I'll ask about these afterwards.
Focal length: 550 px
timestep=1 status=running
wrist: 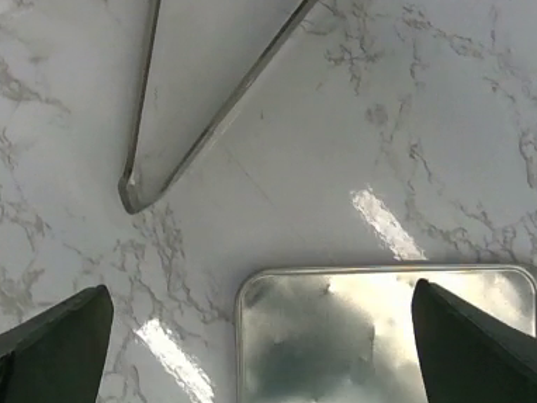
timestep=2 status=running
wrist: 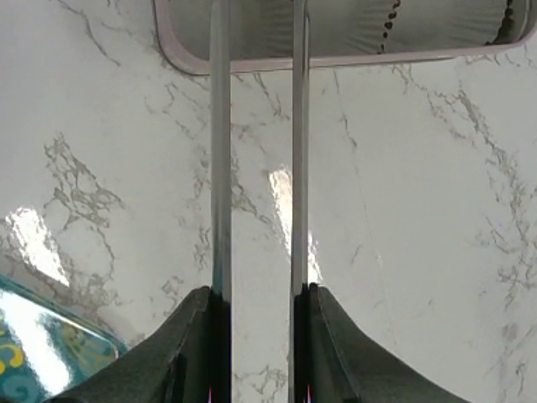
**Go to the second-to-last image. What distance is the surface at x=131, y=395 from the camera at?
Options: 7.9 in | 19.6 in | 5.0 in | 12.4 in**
12.4 in

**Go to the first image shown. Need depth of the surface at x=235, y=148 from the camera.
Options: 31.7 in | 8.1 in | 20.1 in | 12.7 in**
12.7 in

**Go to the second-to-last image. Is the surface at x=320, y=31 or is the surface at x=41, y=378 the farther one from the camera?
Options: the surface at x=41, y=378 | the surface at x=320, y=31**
the surface at x=320, y=31

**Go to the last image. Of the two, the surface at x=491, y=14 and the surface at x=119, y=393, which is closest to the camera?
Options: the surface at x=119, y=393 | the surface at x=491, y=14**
the surface at x=119, y=393

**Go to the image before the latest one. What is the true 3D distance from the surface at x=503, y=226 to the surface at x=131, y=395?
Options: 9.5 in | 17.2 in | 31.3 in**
9.5 in

